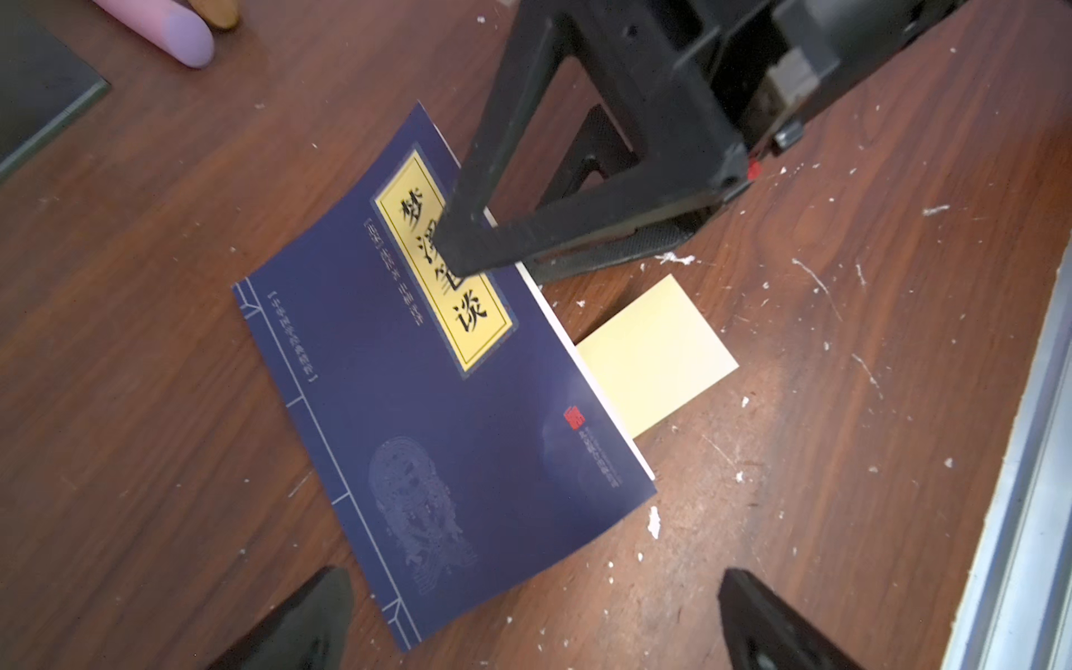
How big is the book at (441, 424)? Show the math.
Actual size ≈ 18.3 cm
Edges: (316, 223), (535, 574)
Size in the image = √((535 − 316)² + (574 − 223)²) = 414 px
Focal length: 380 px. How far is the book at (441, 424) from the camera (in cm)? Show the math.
Depth = focal length × actual size / size in the image = 380 × 18.3 / 414 = 16.8 cm
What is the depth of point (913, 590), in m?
0.179
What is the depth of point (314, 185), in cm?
21.2
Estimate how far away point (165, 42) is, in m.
0.210
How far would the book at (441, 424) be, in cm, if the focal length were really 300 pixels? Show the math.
Depth = focal length × actual size / size in the image = 300 × 18.3 / 414 = 13.3 cm
